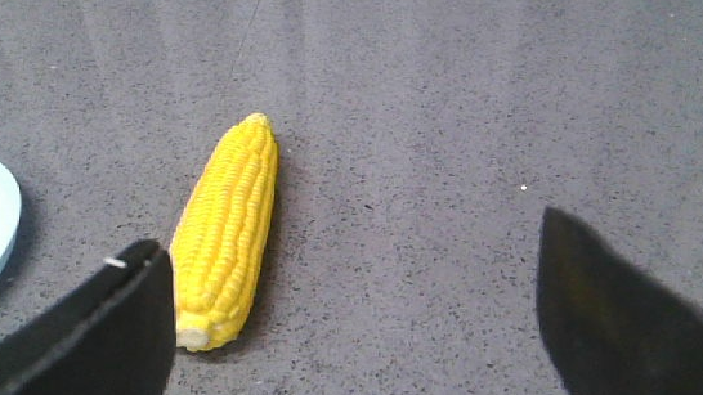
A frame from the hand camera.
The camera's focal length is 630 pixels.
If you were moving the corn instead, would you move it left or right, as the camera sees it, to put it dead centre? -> right
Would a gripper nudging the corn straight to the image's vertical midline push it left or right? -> right
